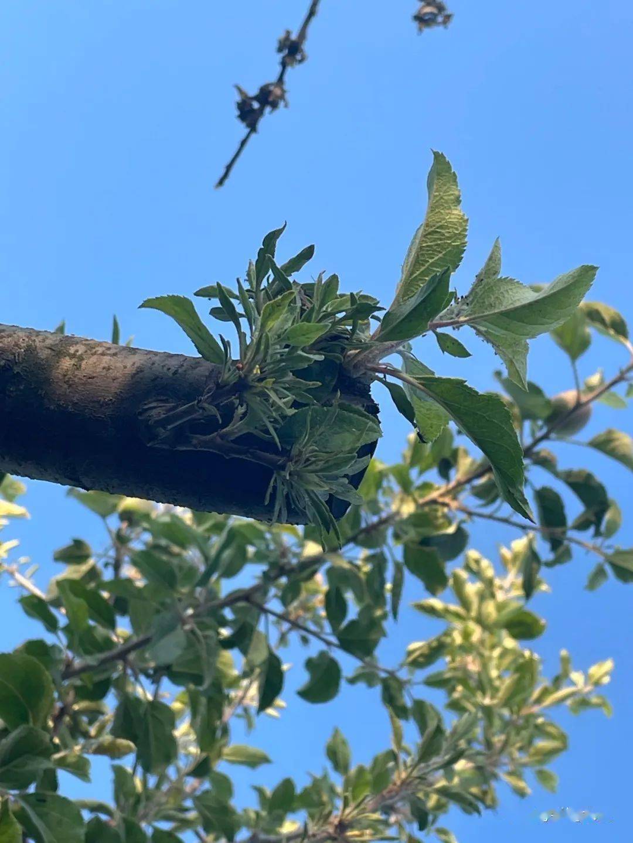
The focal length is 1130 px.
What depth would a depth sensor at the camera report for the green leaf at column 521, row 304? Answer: about 518 millimeters
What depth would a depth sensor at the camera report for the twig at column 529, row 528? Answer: about 958 millimeters
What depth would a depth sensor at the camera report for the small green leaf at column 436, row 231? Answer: about 525 millimeters
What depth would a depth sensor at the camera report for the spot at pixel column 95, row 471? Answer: about 514 millimeters
